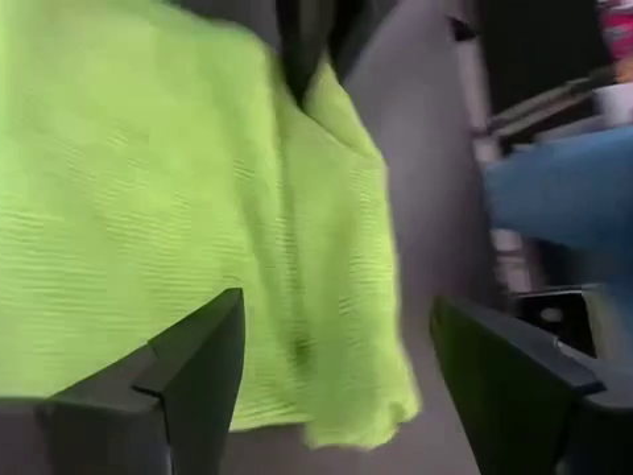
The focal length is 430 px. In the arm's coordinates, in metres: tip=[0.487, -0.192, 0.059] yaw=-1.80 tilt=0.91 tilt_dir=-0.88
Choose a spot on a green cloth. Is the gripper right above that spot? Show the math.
Green cloth: pixel (114, 180)
Where the gripper would land: (225, 337)
Offset right in the picture ≈ -0.047 m
Offset up in the picture ≈ 0.048 m
Picture right, in the arm's axes = (cos(yaw), sin(yaw)) = (cos(-1.80), sin(-1.80)) = (-0.227, -0.974)
Picture up, in the arm's axes = (-sin(yaw), cos(yaw)) = (0.974, -0.227)
Move = offset right · picture right + offset up · picture up = -0.047 · (-0.227, -0.974) + 0.048 · (0.974, -0.227) = (0.057, 0.035) m
Goal = tip + move = (0.487, -0.192) + (0.057, 0.035) = (0.544, -0.157) m
Length of the move = √(0.057² + 0.035²) = 0.067 m
Lined up (within 0.02 m)? 0.067 ≥ 0.02, so no
